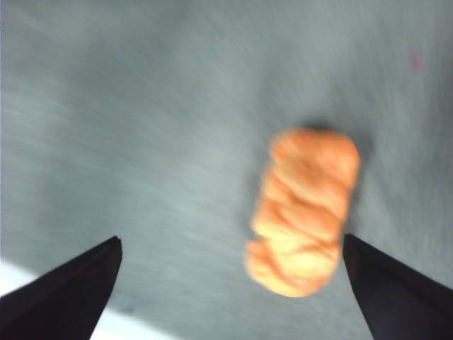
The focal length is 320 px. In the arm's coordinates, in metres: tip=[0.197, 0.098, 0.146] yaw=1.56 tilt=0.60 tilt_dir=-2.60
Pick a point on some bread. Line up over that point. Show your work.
Bread: pixel (304, 208)
Going straight down, the gripper lands at: (280, 231)
Error right in the image ≈ 0.016 m
Error up in the image ≈ 0.015 m
Image right, in the arm's axes = (cos(yaw), sin(yaw)) = (cos(1.56), sin(1.56)) = (0.011, 1.000)
Image up, in the arm's axes = (-sin(yaw), cos(yaw)) = (-1.000, 0.011)
Move = error right × image right + error up × image up = 0.016 × (0.011, 1.000) + 0.015 × (-1.000, 0.011) = (-0.015, 0.016) m
New position = tip + move = (0.197, 0.098) + (-0.015, 0.016) = (0.182, 0.114) m
Length of the move = √((-0.015)² + 0.016²) = 0.022 m
Already lined up (within 0.02 m)? 0.022 ≥ 0.02, so no
